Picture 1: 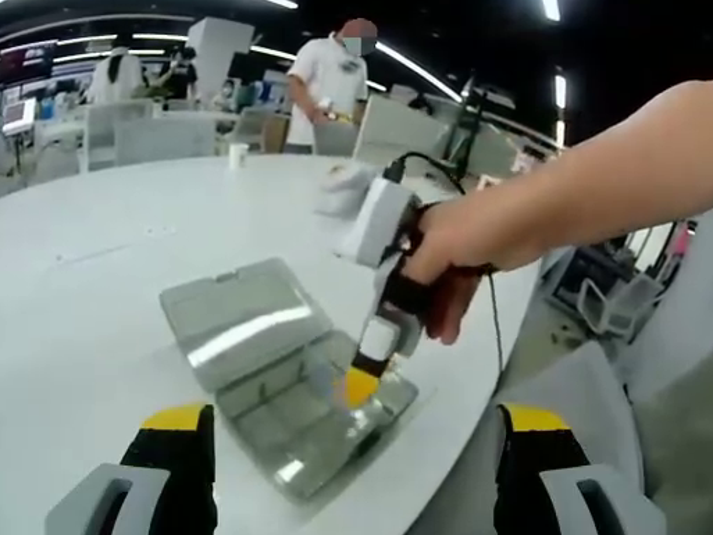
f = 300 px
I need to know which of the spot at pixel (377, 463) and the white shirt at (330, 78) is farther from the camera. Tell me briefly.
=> The white shirt at (330, 78), by depth.
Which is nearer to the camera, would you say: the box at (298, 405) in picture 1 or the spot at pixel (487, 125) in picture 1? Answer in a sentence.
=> That's the box at (298, 405) in picture 1.
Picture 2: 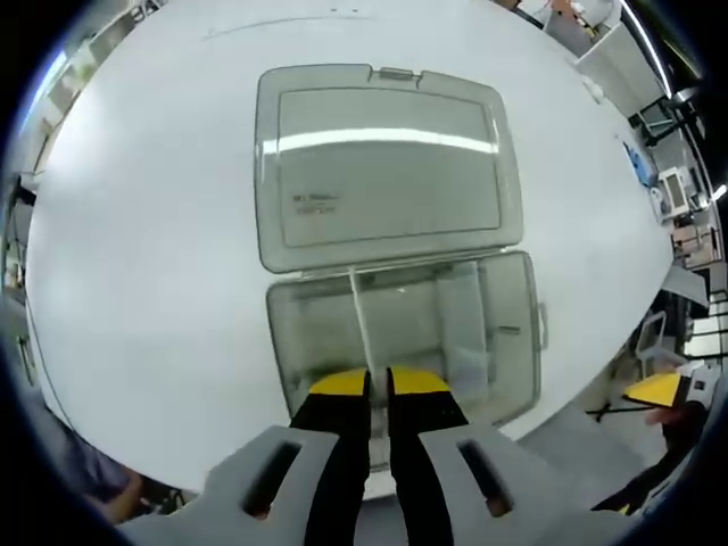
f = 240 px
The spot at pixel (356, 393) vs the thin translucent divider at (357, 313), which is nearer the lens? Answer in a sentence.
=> The spot at pixel (356, 393) is nearer the lens.
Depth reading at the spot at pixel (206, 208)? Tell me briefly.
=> Roughly 15.0 cm from the viewpoint.
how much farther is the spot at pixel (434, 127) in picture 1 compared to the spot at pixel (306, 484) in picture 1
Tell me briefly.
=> Around 136.8 cm, I think.
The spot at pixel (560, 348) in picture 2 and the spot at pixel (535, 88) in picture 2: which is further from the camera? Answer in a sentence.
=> It would be the spot at pixel (535, 88) in picture 2.
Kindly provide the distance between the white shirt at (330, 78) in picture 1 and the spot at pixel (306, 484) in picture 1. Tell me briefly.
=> About 171.4 cm, straight-line.
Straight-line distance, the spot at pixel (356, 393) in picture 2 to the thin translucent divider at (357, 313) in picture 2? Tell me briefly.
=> approx 7.7 cm
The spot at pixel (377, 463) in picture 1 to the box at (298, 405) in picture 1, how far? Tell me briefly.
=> Roughly 10.1 cm.
